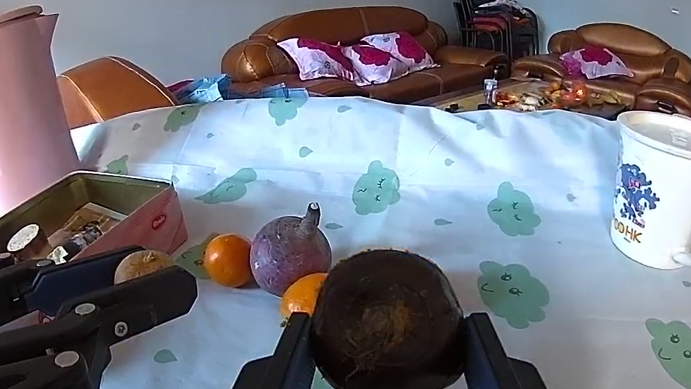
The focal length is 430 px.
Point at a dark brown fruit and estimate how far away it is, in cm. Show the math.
Location: (386, 323)
Edges: (311, 325), (462, 325)
Size in pixels = 462 - 311 = 151 px
Physical size: about 4.0 cm
Distance = focal length * physical size / size in pixels = 430 * 4.0 / 151 = 11.4 cm
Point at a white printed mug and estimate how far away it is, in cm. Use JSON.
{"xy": [675, 164], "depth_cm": 23.2}
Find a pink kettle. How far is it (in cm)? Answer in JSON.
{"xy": [20, 138], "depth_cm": 33.0}
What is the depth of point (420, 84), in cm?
268.7
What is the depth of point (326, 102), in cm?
43.9
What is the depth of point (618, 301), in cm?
24.5
